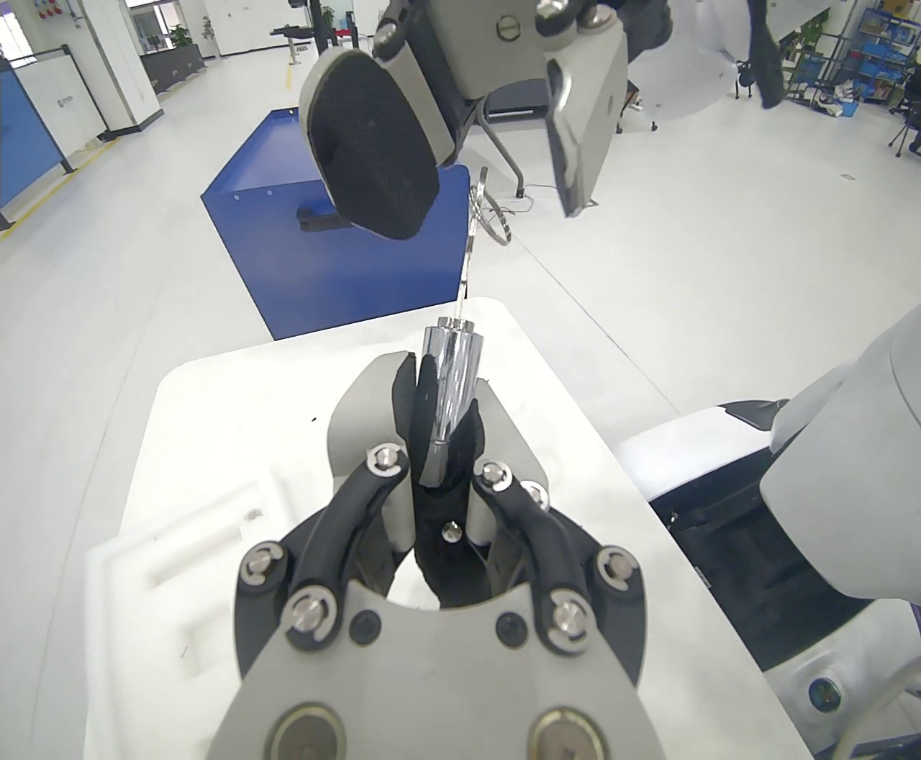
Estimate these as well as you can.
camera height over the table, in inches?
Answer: 15
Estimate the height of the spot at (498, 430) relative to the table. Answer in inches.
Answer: 12
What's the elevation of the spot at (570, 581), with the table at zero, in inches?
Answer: 12
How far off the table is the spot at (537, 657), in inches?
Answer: 12
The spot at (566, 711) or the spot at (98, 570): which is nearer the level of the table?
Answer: spot at (98, 570)
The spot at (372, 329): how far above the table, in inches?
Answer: 0
